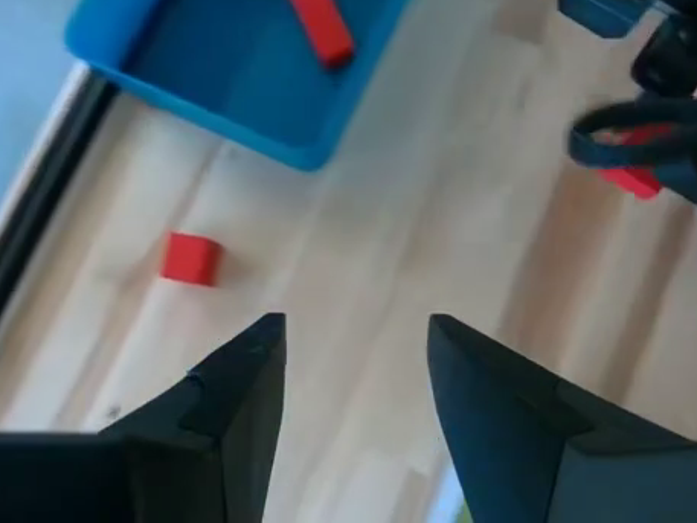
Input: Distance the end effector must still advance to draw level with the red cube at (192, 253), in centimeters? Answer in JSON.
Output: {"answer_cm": 20.1}
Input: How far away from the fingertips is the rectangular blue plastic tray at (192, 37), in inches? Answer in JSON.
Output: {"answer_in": 13.3}
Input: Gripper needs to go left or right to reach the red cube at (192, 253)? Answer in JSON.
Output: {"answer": "left"}
